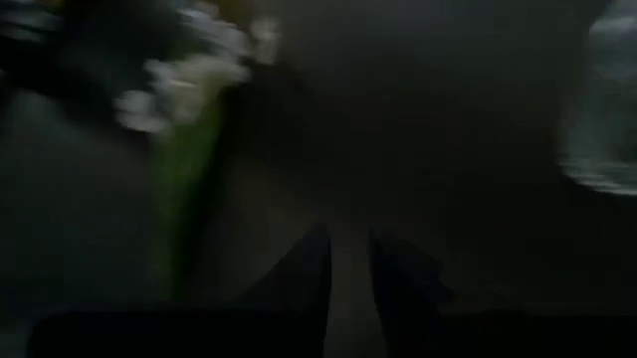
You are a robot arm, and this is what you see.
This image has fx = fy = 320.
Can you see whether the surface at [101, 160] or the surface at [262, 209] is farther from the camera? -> the surface at [101, 160]
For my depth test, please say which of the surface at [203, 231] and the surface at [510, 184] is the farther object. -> the surface at [203, 231]
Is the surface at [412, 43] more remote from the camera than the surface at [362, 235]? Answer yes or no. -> yes
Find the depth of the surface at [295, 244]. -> 219 millimeters
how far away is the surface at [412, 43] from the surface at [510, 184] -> 134 millimeters
